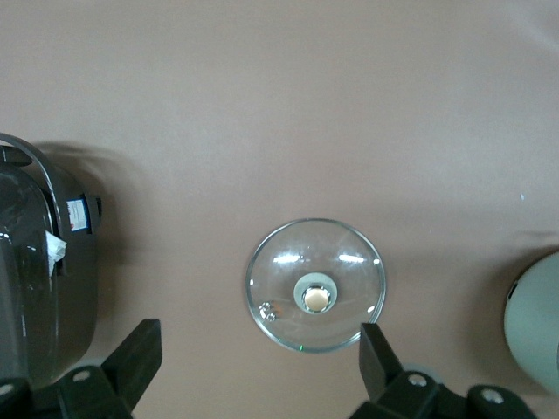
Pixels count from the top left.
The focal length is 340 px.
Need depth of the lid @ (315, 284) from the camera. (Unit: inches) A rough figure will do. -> 21 inches
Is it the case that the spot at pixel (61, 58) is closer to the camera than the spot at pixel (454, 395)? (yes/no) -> no
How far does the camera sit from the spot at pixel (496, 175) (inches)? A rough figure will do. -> 22 inches
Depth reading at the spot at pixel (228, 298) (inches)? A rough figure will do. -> 23 inches
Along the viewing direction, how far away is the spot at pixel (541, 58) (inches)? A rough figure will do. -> 21 inches
